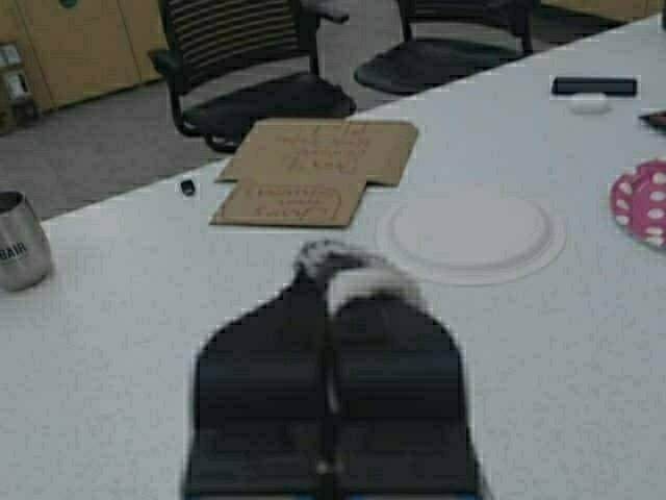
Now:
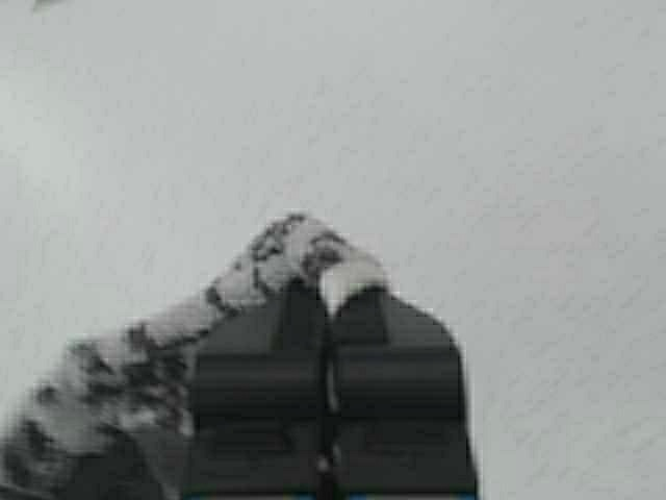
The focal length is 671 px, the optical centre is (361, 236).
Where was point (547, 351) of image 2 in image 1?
out of view
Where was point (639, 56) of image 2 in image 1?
out of view
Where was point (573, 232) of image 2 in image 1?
out of view
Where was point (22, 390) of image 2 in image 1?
out of view
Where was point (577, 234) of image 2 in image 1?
out of view
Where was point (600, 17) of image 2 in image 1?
out of view
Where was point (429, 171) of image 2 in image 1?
out of view
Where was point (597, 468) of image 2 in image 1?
out of view
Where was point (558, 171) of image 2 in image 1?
out of view
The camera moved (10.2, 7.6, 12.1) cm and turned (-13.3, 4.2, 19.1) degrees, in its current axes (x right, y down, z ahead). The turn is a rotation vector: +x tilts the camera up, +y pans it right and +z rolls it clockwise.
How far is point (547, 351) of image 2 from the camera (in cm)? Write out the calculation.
Same point in image 1: out of view, so can't triangulate
Depth by eye: about 28.2 cm
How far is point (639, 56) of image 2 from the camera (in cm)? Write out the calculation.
Same point in image 1: out of view, so can't triangulate
Depth by eye: about 36.3 cm
